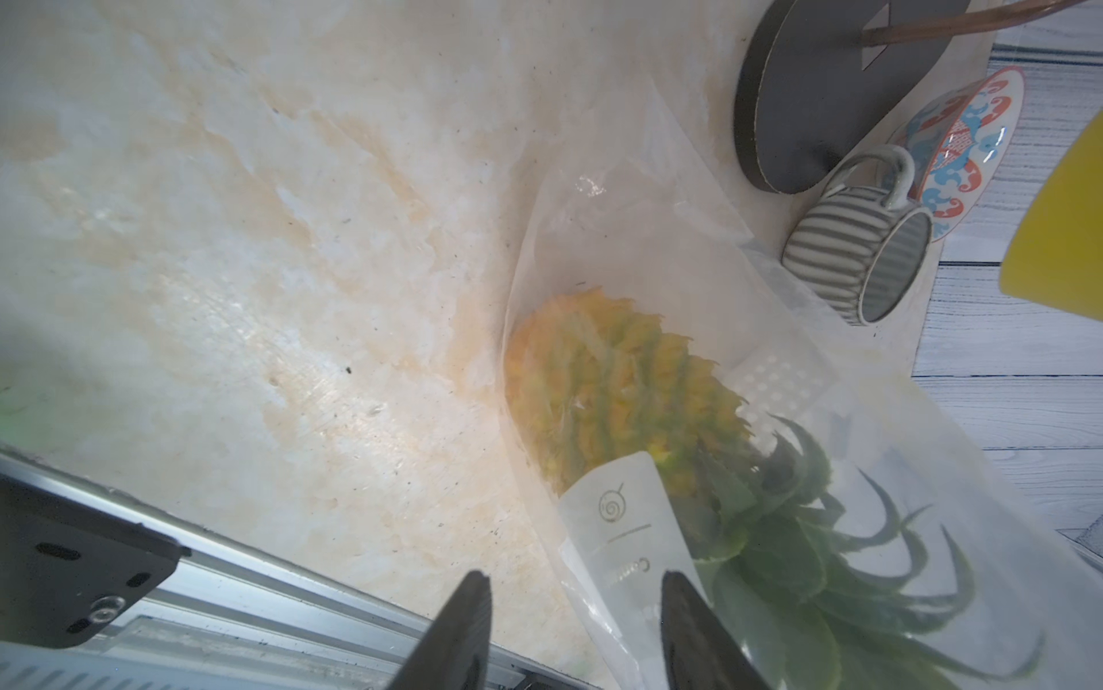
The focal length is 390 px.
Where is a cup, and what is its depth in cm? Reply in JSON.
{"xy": [856, 248], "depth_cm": 28.9}
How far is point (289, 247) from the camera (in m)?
0.180
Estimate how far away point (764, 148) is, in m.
0.263
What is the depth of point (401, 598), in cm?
32.2
